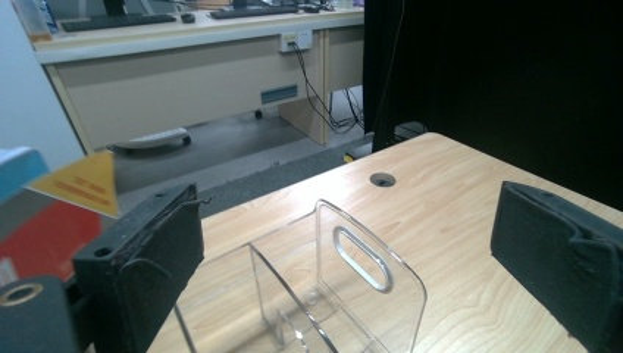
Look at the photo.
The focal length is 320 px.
### Could you estimate how far pixel x=235, y=290 is from the camera? Report lengths in feet. Reply in plain English.
Depth: 1.3 ft.

### what is distance of pixel x=84, y=91 to the camera
Report lengths in feet. Reply in plain English.
The depth is 4.0 ft.

### Say the depth of pixel x=467, y=16. Report lengths in feet. Reply in plain English.
About 4.7 ft.

### I'd like the distance from the camera to pixel x=416, y=133. Report lengths in feet. Reply in plain English.
Estimated at 6.6 ft.

